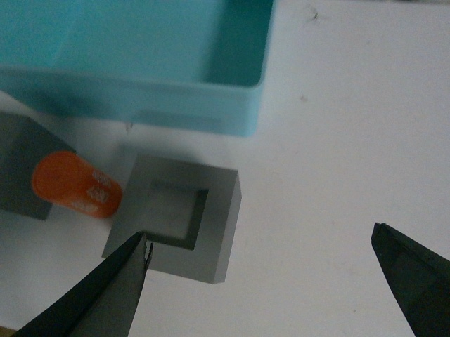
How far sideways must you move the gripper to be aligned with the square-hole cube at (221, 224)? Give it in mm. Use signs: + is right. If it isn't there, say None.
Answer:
-11
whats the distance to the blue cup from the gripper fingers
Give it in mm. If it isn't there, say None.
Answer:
None
